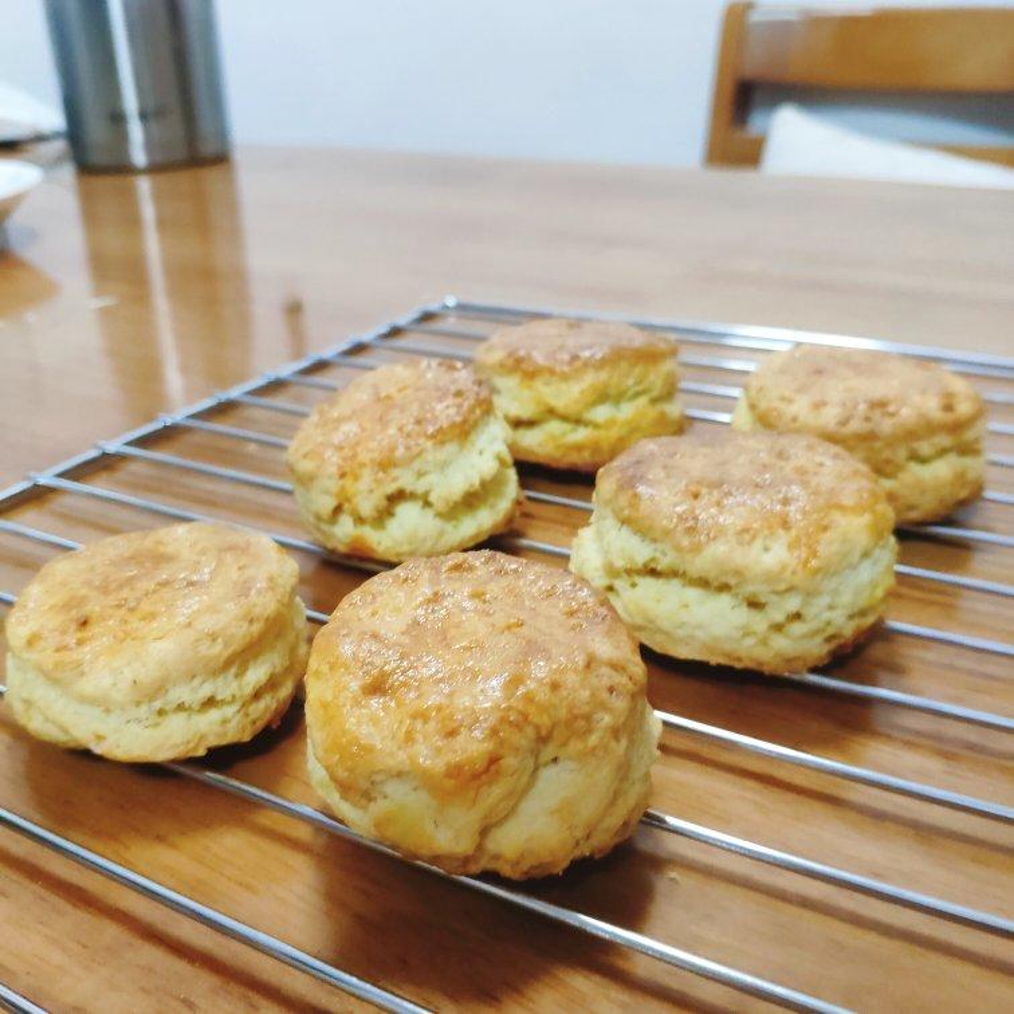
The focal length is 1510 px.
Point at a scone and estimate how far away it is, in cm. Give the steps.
Position in the image: (480, 716)
Endpoints: (311, 655), (649, 775)
Size in pixels = √((649 − 311)² + (775 − 655)²) = 359 px
Real size ≈ 6.2 cm
Distance = focal length × real size / size in pixels = 1510 × 6.2 / 359 = 26.1 cm
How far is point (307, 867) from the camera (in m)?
0.268
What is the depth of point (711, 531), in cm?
30.8
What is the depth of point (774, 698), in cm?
30.8
